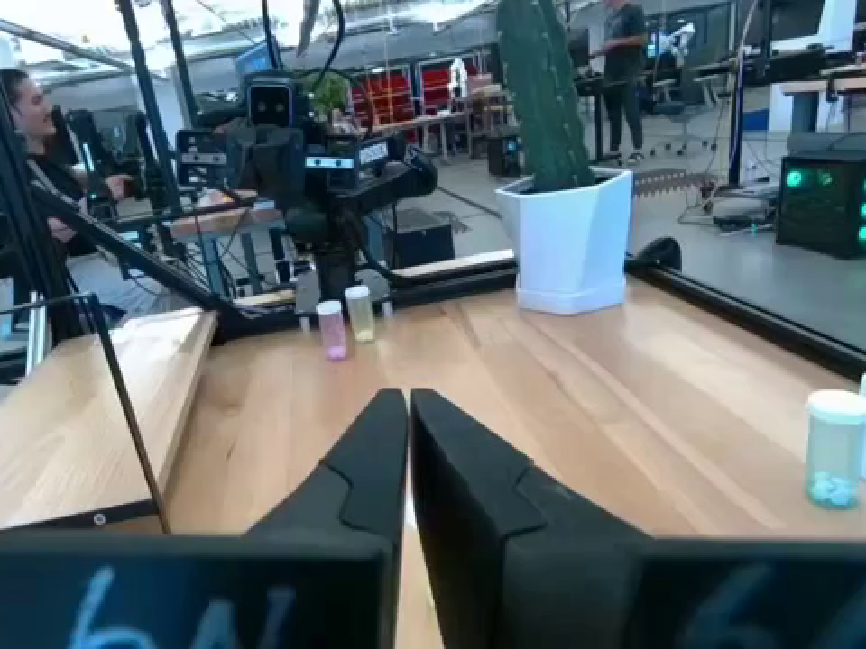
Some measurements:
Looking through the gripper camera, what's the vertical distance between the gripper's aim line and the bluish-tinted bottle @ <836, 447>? Down by 119 millimeters
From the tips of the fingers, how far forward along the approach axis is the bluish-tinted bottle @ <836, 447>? 173 millimeters
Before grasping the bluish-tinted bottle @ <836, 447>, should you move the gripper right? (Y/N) Y
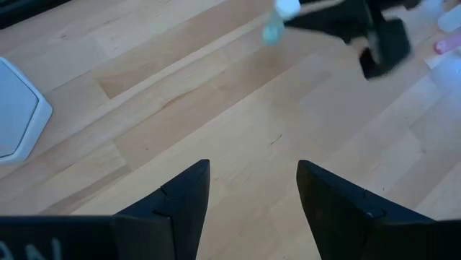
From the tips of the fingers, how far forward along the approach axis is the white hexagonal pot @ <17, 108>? 144 millimeters
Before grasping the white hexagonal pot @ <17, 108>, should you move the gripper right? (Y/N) N
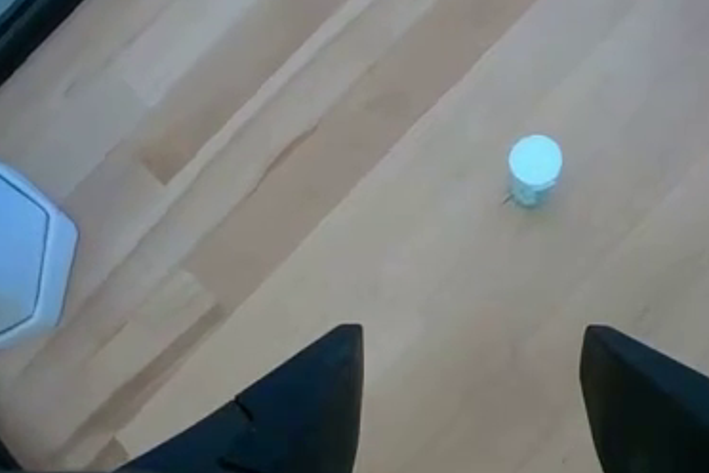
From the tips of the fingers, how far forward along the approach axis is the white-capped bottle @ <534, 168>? 213 millimeters
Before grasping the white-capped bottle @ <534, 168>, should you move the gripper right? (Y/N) Y
